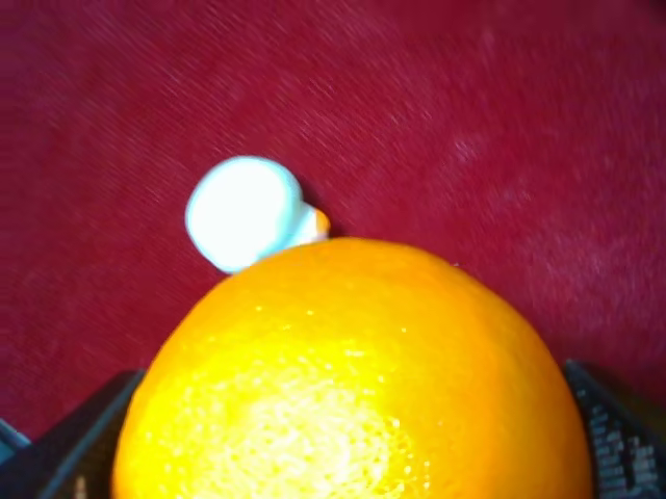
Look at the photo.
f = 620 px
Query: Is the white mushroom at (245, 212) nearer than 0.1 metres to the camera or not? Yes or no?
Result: no
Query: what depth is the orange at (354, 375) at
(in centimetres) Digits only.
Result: 7.6
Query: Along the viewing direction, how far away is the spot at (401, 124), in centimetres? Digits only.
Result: 24.2
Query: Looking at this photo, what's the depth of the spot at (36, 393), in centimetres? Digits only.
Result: 30.4
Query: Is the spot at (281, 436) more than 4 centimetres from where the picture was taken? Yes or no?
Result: yes
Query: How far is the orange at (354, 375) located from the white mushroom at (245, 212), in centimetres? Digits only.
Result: 15.7
